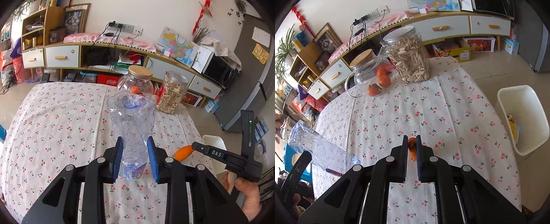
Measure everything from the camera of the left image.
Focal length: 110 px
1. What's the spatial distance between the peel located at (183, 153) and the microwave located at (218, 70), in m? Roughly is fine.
1.02 metres
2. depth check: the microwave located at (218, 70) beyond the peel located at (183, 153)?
yes
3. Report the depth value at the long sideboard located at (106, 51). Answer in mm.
751 millimetres
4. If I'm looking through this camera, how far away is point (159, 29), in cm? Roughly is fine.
77 centimetres
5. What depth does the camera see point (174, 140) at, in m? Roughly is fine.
0.33 metres
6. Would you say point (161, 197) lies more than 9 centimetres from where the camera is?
yes
